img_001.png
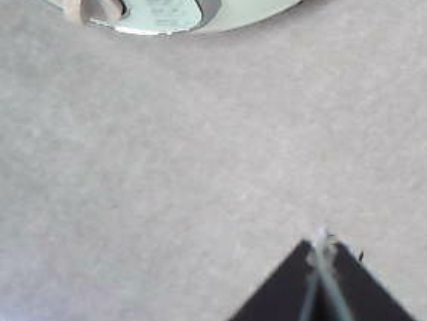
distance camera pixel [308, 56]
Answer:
approximately 421 millimeters
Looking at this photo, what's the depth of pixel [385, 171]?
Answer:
approximately 404 millimeters
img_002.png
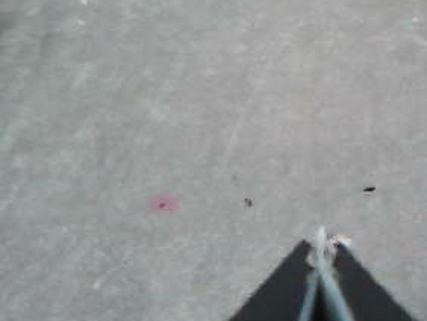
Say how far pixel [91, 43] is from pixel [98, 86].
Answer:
approximately 47 millimeters
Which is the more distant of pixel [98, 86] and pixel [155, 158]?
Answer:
pixel [98, 86]
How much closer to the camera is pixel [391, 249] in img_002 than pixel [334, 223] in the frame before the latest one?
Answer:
143 millimeters
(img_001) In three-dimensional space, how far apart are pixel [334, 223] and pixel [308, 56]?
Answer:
approximately 105 millimeters
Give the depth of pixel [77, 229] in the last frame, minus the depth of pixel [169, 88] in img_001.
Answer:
-135 millimeters
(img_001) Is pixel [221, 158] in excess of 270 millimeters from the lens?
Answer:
yes
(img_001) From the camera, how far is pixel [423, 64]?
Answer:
approximately 410 millimeters
